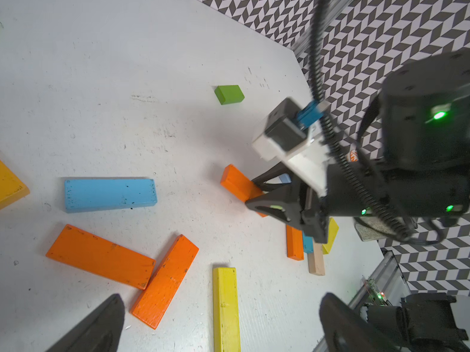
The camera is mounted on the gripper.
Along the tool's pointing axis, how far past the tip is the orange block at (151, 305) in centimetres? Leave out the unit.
6.8

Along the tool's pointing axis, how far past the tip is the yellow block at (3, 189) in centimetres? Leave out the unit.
8.6

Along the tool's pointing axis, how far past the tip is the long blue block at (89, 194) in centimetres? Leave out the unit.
11.5

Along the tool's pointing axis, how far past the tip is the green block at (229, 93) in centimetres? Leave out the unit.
36.9

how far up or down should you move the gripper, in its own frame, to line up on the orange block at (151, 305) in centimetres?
10.6 down

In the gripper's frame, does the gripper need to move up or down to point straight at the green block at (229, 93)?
up

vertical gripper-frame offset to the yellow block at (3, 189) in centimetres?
0.9 up

